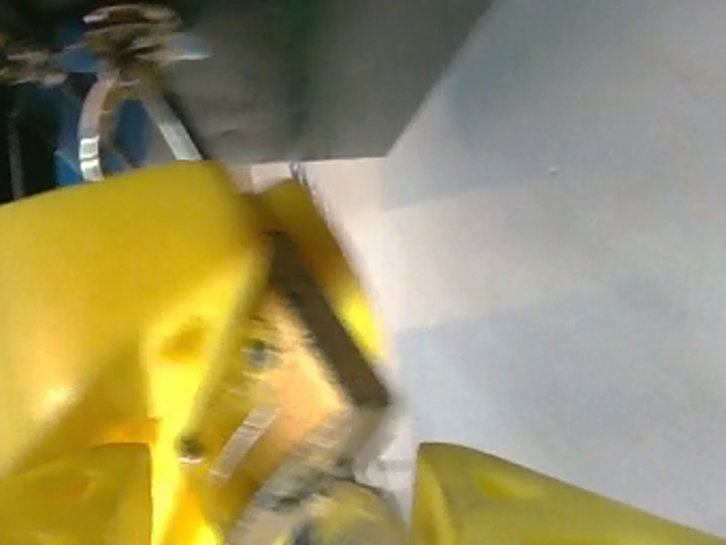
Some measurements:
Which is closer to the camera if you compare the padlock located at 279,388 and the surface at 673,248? the padlock located at 279,388
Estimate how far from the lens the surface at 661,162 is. 15.7 centimeters
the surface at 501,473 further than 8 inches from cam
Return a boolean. false
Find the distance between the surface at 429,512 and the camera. 9.0 centimeters
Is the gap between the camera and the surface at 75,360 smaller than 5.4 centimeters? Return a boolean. false
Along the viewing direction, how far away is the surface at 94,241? 9.2 centimeters
